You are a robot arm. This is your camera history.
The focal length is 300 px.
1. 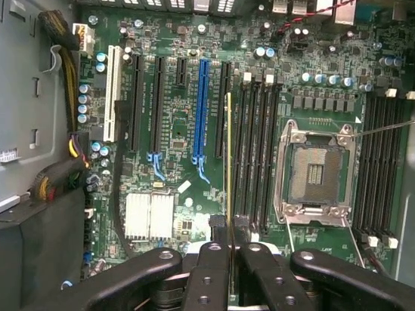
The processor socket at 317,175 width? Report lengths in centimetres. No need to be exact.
In reality, the processor socket at 317,175 is 8 cm wide.

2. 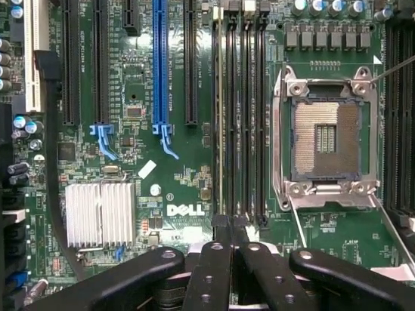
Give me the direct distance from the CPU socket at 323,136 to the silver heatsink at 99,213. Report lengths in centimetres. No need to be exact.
The distance of the CPU socket at 323,136 from the silver heatsink at 99,213 is about 16 cm.

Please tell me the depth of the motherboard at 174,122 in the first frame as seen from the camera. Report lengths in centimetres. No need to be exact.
The camera is separated from the motherboard at 174,122 in the first frame by 28 cm.

